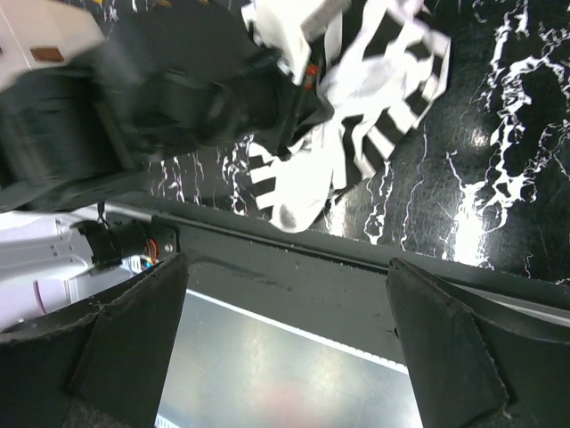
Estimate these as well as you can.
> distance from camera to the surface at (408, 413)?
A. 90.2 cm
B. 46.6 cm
B.
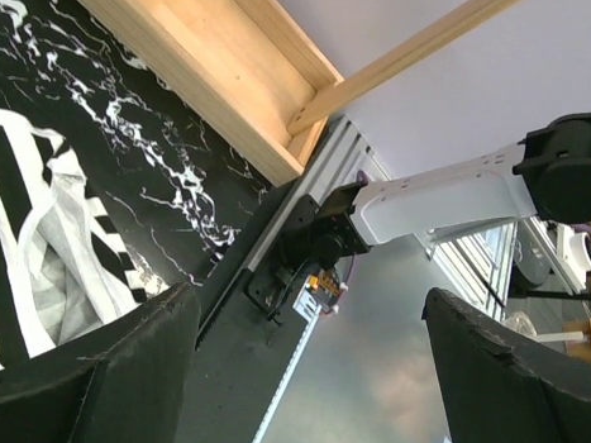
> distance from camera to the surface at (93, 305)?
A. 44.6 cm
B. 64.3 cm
A.
